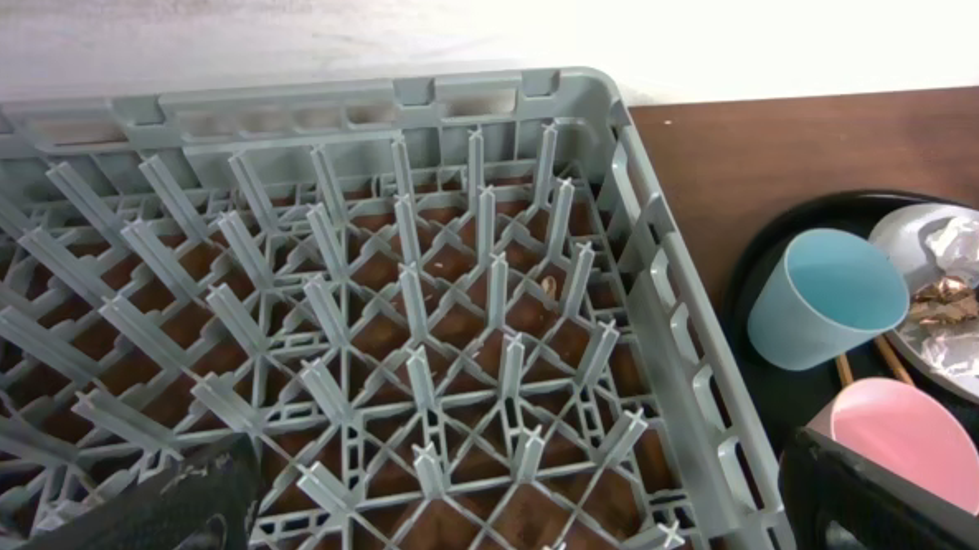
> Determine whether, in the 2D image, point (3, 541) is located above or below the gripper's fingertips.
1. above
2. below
2
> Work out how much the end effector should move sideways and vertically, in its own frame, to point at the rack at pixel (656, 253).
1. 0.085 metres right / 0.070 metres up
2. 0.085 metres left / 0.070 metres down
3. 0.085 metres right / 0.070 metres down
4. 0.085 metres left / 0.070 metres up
3
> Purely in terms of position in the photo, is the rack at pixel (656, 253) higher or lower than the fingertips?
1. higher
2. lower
1
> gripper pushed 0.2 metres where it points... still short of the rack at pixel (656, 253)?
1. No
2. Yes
2
